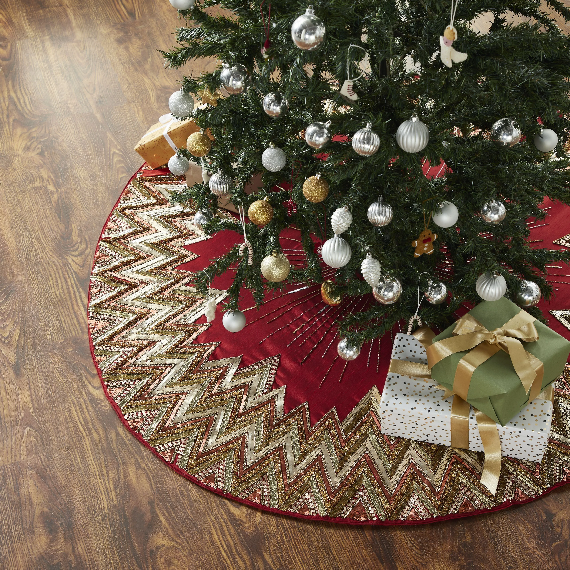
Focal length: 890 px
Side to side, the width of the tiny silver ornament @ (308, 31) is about 0.05 meters.
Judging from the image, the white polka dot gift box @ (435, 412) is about 0.32 meters long.
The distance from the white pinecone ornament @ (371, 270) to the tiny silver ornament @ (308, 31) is 0.46 meters.
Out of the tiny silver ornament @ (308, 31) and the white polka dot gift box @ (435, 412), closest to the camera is the tiny silver ornament.
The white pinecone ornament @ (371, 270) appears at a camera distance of 1.61 meters.
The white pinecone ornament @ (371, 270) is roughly 0.04 meters across.
